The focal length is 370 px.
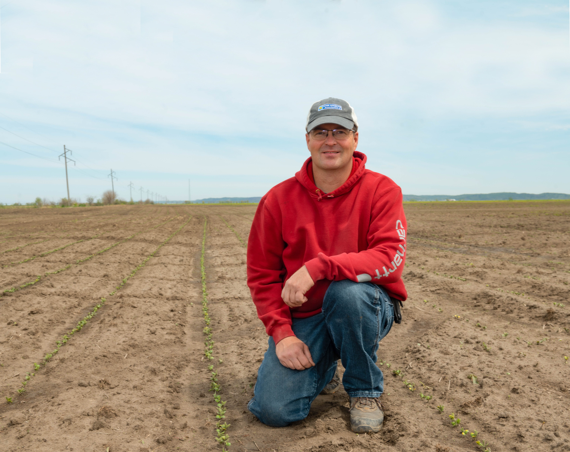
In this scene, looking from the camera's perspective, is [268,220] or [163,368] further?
[163,368]

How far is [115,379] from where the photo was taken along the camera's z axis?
2.86 metres

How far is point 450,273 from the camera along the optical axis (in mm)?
6328

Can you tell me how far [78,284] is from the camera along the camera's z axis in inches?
227

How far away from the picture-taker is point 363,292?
2143 millimetres

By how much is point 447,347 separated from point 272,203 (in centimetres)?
211

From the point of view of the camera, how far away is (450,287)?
17.6 feet

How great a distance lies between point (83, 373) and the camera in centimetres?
295

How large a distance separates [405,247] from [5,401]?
2.91 metres

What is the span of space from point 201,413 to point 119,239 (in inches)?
414

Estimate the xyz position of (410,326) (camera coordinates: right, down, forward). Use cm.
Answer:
(137, 109, 400)

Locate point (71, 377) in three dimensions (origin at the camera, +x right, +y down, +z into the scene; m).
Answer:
(-1.67, 1.19, 2.88)

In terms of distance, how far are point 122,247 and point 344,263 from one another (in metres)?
9.06

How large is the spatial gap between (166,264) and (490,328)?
19.9 feet

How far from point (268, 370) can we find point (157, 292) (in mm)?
3614

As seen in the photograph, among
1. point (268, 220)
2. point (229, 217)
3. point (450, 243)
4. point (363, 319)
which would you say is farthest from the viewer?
point (229, 217)

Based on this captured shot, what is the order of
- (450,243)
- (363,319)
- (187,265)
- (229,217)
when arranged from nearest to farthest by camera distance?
(363,319)
(187,265)
(450,243)
(229,217)

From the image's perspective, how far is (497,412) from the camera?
2314mm

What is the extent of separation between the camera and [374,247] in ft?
7.36

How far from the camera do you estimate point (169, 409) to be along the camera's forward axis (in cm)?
247

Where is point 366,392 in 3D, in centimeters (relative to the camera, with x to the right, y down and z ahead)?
(50, 103, 227)

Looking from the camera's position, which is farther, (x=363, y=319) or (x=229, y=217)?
(x=229, y=217)

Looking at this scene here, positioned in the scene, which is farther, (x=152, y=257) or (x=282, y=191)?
(x=152, y=257)
